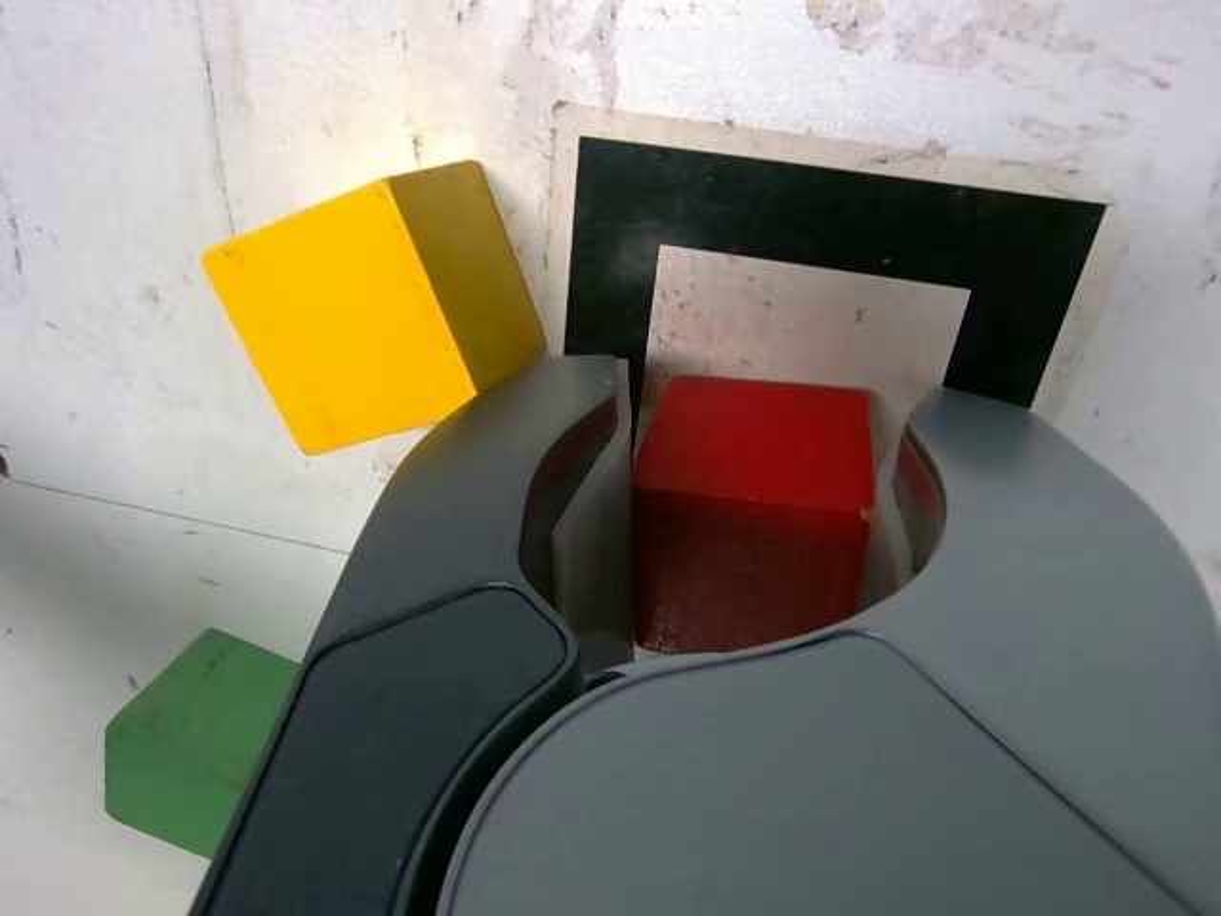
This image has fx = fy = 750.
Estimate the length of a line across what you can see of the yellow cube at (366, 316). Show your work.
Physical span ~ 5.3 cm
Endpoints: (253, 362), (513, 258)
Span in the image = sqrt((513 - 253)**2 + (362 - 258)**2) = 280 px
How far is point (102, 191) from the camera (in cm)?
16.8
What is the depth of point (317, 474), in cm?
19.2
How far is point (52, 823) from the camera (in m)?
0.29
